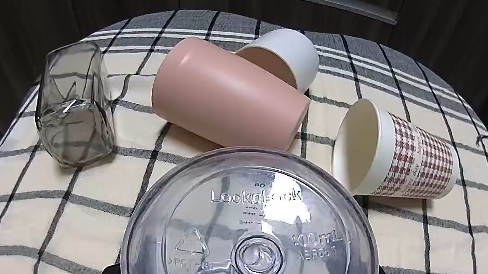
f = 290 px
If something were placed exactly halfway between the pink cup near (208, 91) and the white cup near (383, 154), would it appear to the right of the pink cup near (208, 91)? Yes
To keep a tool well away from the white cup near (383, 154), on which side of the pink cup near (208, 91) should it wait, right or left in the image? Left
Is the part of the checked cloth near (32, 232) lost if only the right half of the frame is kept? Yes
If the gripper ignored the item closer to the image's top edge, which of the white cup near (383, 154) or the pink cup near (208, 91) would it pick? The white cup
